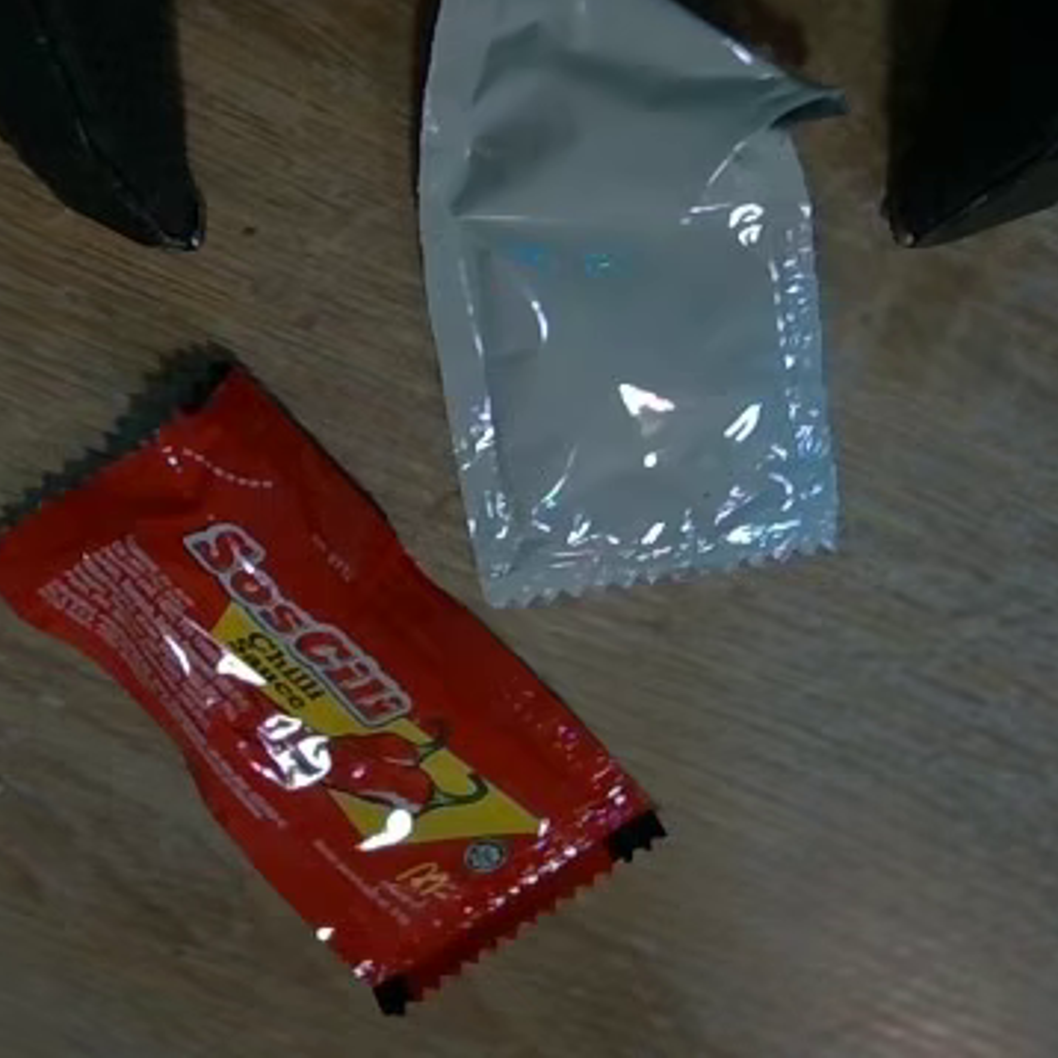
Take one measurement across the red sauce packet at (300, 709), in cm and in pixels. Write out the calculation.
Real size ≈ 3.5 cm
Edge pixels: (203, 800), (435, 585)
Apparent size = √((435 - 203)² + (800 - 585)²) = 316 px
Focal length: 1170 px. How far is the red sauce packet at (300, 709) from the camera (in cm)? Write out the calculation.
Distance from the camera = focal length · real size / apparent size = 1170 · 3.5 / 316 = 13.0 cm
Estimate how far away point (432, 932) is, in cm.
13.4
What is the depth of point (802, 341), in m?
0.106
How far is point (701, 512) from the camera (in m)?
0.111
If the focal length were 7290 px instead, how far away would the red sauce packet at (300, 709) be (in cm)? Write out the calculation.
Distance from the camera = focal length · real size / apparent size = 7290 · 3.5 / 316 = 80.7 cm
